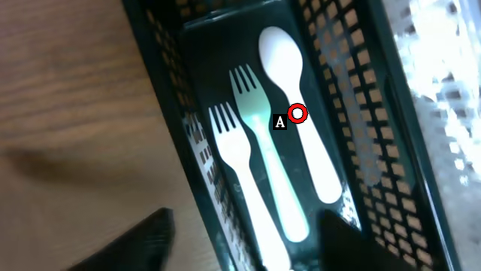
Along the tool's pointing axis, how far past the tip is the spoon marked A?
~126 mm

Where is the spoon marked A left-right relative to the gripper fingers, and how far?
right by 48 mm

